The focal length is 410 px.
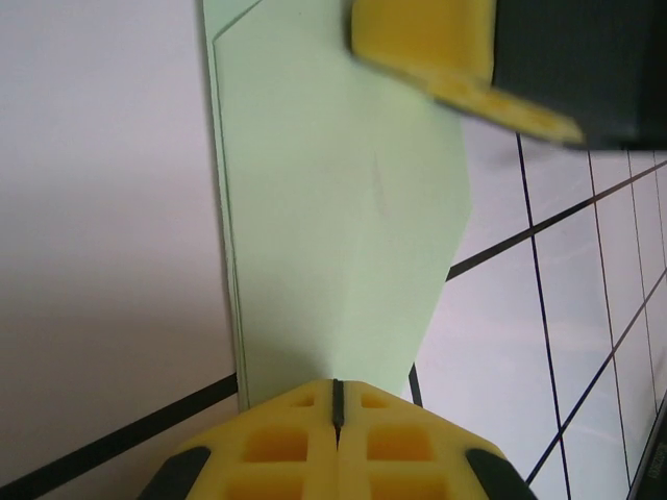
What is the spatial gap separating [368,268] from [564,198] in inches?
6.14

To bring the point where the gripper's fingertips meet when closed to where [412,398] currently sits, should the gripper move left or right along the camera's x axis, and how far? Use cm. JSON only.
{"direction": "right", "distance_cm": 2.3}

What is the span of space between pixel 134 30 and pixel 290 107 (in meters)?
0.035

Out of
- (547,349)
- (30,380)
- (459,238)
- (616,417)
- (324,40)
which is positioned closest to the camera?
(30,380)

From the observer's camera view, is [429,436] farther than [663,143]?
No

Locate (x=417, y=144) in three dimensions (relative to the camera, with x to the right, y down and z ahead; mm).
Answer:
(27, -34, 129)

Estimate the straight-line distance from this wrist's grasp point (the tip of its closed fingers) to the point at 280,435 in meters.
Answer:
0.024

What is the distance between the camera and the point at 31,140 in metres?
0.062

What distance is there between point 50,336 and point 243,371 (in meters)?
0.035

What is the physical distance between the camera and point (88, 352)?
66 mm

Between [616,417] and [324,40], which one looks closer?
[324,40]

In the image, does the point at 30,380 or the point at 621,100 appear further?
the point at 621,100

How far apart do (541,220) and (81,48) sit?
189 mm

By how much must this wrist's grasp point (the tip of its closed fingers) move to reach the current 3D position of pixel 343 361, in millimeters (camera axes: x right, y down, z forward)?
(2, -7, 10)

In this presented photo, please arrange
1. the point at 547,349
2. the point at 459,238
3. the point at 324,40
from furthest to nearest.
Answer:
the point at 547,349 > the point at 459,238 > the point at 324,40

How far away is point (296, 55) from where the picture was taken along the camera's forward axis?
0.098 metres

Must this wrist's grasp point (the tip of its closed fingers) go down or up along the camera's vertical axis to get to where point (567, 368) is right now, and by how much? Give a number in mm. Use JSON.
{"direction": "down", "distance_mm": 25}

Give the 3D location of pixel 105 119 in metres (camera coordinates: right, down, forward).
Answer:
(-0.038, -0.023, 0.069)

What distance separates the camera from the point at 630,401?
288 millimetres

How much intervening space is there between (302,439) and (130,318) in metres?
0.036

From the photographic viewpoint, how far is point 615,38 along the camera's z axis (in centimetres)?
8.2

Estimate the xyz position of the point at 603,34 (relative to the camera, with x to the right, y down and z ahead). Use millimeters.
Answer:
(55, -44, 82)

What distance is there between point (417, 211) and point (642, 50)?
64 mm

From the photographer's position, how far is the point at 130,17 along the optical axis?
0.239 ft

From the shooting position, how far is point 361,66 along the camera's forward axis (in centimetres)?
11.3

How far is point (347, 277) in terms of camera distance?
10.6 centimetres

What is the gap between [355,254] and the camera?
10.9 cm
